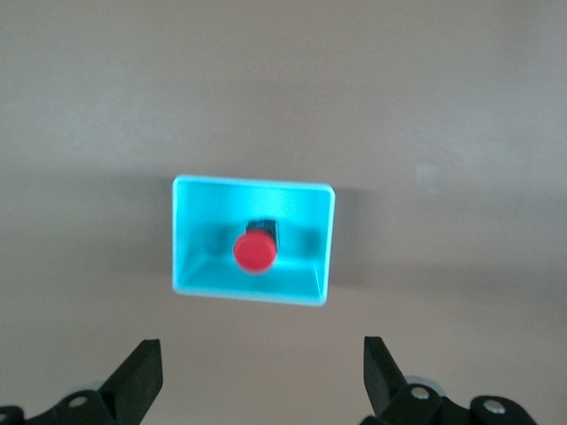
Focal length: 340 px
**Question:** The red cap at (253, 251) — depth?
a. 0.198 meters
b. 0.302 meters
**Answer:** b

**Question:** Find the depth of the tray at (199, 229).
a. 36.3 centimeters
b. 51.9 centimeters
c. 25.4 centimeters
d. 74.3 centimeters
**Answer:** a

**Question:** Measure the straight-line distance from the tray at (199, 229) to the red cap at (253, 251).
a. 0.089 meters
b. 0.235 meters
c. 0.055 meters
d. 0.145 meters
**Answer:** a

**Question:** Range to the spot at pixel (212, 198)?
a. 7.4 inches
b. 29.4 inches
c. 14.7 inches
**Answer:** c

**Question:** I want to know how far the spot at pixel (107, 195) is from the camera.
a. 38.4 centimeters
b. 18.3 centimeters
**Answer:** a

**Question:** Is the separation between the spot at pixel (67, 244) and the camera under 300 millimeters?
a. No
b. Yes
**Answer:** a

